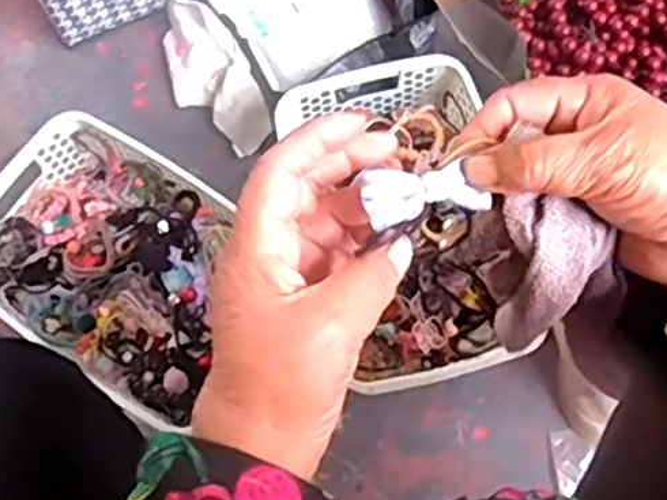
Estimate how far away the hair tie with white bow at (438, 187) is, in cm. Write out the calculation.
Edge pixels: (368, 223), (491, 195)
Actual size ~ 5.0 cm
Size in pixels = sqrt((491 - 368)**2 + (223 - 195)**2) = 126 px
Focal length ~ 820 px
Distance = focal length * actual size / size in pixels = 820 * 5.0 / 126 = 32.5 cm
